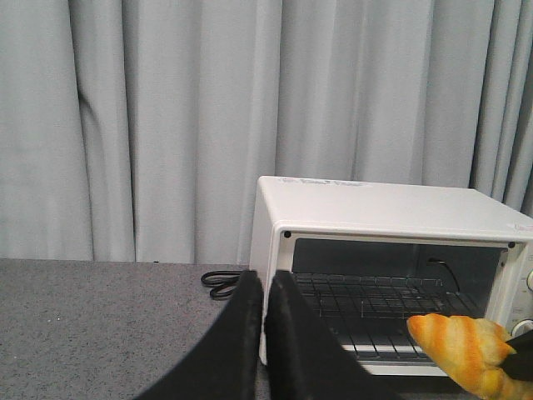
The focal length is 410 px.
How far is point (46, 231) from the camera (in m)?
0.725
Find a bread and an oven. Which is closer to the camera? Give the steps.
Bread: at (469, 347), depth ~ 34.7 cm
Oven: at (378, 254), depth ~ 66.6 cm
Comparison: 34.7 < 66.6
Answer: bread
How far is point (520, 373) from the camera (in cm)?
32.4
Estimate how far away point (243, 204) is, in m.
0.743
